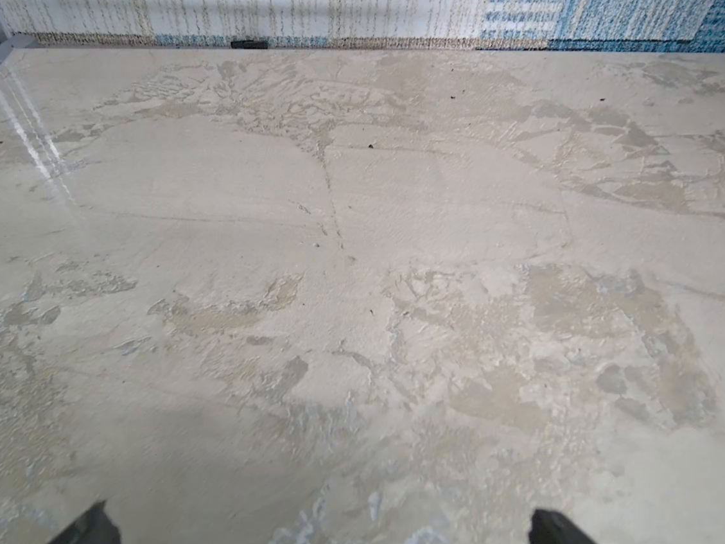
Estimate the camera's range to point (38, 207). Roughly is fine.
=> 10 in.
Between point (514, 282) and point (423, 131), which is nearer the lens?
=> Point (514, 282).
Going by depth from the camera, is point (229, 280) the nearer one relative to point (604, 482)? Return a boolean.
=> False
Tell me if point (108, 488) is beyond 10 in from the camera. Return a boolean.
=> False
Camera distance of point (164, 152)? Roughly is fine.
=> 11 in.
What is the distance between point (514, 282) and point (423, 131), measured point to point? Roughly is fine.
=> 5 in.
